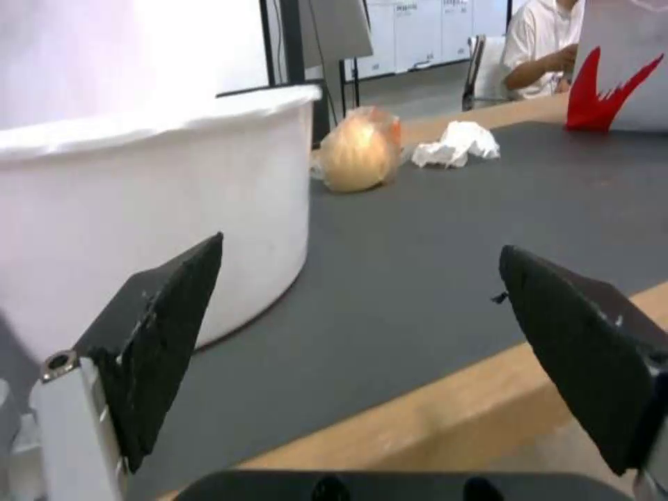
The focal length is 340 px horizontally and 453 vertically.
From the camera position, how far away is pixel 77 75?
2.015 feet

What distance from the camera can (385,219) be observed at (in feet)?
1.014

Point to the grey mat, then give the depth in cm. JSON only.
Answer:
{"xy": [446, 237], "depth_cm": 26.5}

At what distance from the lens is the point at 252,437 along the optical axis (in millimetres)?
139

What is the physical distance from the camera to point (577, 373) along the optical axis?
85mm

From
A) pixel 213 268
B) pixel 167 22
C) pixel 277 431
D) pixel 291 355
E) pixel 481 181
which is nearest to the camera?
pixel 213 268

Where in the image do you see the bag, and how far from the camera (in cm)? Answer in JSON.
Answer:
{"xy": [619, 77], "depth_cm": 44.2}

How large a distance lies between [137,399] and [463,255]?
213 millimetres

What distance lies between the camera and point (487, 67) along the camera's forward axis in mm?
2143

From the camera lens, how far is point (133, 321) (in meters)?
0.080

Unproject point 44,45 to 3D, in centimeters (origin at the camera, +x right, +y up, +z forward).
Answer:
(-51.0, 27.4, 59.1)

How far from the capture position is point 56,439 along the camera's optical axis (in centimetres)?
6.0

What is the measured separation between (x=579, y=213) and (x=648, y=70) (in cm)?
27.4

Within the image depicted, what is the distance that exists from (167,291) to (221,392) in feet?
0.273

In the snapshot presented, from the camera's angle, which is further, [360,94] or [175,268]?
[360,94]

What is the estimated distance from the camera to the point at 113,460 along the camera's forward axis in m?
0.065

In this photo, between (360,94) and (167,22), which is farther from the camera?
(360,94)

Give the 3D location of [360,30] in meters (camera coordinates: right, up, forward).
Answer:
(0.135, 0.835, 1.692)

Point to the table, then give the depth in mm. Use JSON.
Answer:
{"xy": [446, 425], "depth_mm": 136}

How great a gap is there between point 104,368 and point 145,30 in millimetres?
711
